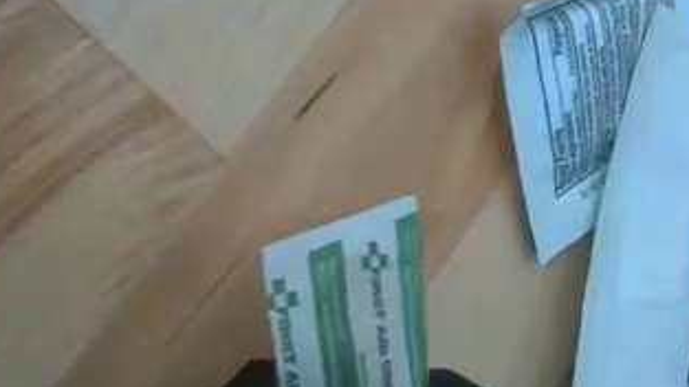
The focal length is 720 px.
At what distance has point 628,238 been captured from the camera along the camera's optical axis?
0.478 feet

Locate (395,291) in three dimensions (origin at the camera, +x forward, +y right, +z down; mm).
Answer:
(111, 8, 15)

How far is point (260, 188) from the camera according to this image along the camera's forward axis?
101 millimetres

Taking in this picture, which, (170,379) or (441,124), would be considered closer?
(170,379)

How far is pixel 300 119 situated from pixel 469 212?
3.7 cm

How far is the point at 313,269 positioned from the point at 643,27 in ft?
0.260

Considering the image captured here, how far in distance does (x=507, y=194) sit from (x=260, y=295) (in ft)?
0.164

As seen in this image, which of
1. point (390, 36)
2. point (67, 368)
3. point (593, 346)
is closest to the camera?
point (67, 368)

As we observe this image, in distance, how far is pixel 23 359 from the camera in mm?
85

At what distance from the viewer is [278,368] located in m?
0.101

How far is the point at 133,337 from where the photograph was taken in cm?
9.3

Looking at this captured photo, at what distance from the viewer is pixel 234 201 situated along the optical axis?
0.099m

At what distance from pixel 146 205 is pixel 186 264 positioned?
0.033 feet

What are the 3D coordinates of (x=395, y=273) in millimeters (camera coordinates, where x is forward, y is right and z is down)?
(112, 8, 13)

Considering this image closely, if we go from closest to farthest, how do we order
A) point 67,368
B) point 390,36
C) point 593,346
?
point 67,368 < point 390,36 < point 593,346

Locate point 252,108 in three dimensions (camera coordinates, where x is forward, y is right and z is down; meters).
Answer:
(0.099, -0.013, -0.011)

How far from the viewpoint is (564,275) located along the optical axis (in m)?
0.140

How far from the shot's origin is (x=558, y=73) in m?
0.128

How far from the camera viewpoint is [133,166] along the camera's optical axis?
0.295ft

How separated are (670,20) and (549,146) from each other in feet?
0.121

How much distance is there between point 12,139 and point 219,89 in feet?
0.089

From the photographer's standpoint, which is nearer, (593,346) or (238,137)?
(238,137)

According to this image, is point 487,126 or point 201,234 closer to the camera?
point 201,234
